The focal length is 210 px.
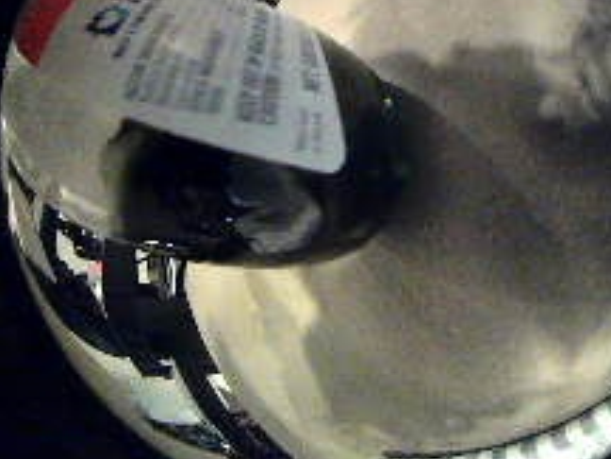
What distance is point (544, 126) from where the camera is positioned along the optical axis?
2.9 centimetres

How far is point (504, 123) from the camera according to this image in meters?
0.037

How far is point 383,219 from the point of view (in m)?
0.076

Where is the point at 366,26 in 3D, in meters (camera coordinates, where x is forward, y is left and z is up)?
(0.072, -0.023, 0.099)

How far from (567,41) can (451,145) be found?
0.057 metres

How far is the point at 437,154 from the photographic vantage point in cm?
5.7

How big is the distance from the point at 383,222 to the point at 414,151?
0.093 feet

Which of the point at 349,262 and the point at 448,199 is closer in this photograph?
the point at 448,199

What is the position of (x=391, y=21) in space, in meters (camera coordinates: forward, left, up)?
(0.060, -0.033, 0.093)

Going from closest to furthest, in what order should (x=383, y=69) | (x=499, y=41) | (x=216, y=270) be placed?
(x=499, y=41) < (x=383, y=69) < (x=216, y=270)

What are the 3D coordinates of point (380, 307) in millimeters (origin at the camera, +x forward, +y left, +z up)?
(82, -26, -31)

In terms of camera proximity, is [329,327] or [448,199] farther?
[329,327]

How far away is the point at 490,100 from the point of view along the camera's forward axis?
1.53 inches

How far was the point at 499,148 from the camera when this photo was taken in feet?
0.134

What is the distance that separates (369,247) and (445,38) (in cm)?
8.9

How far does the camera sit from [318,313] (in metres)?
0.110

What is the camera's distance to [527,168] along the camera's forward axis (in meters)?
0.036

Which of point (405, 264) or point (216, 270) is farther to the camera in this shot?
point (216, 270)

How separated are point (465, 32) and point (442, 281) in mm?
92

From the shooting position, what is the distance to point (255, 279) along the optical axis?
0.514 ft

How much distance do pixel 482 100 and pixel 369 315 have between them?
0.297ft

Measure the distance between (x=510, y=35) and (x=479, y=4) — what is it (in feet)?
0.073

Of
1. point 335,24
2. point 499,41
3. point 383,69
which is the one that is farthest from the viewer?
point 335,24
